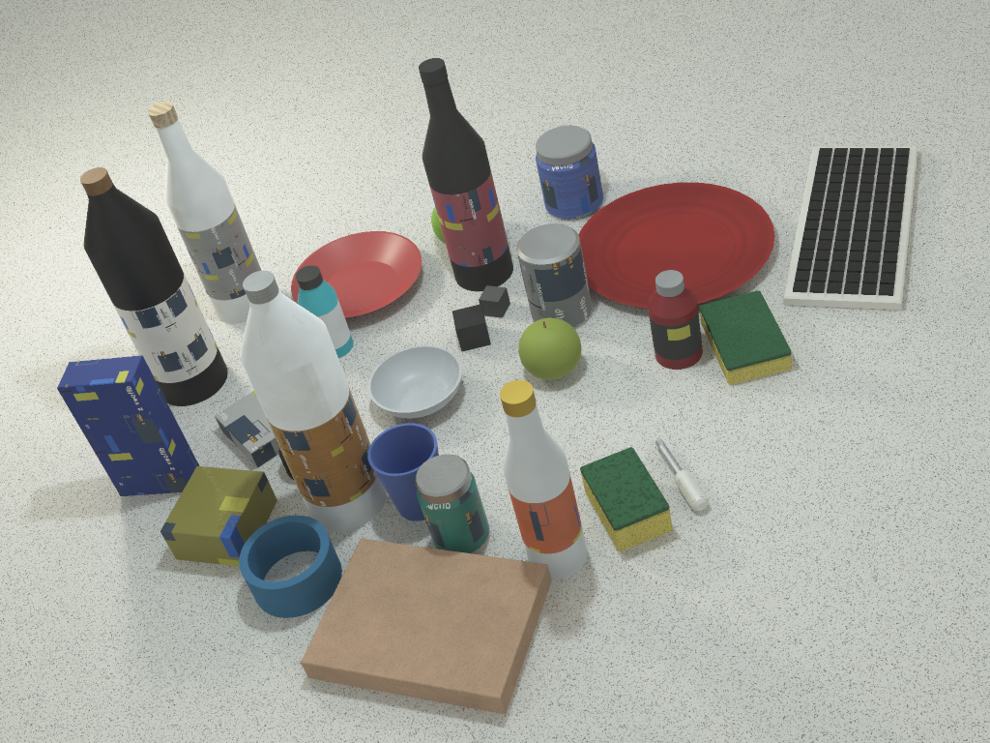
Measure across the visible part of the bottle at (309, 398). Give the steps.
True size ≈ 8.5 cm
Opposite edges: (266, 415), (347, 384)
Apparent size = √((347 − 266)² + (415 − 384)²) = 87 px
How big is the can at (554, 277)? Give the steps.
True size ≈ 11.3 cm
Opposite edges: (544, 224), (563, 319)
Apparent size = √((563 − 544)² + (319 − 224)²) = 97 px
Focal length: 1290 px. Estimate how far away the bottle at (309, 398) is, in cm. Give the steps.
Depth = focal length × true size / apparent size = 1290 × 8.5 / 87 = 126.0 cm
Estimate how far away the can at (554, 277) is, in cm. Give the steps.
Depth = focal length × true size / apparent size = 1290 × 11.3 / 97 = 150.3 cm
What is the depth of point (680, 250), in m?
1.598
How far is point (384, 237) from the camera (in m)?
1.707
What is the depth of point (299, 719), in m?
1.212
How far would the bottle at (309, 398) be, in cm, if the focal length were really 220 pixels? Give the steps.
Depth = focal length × true size / apparent size = 220 × 8.5 / 87 = 21.5 cm
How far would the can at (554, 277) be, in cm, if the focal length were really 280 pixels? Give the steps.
Depth = focal length × true size / apparent size = 280 × 11.3 / 97 = 32.6 cm
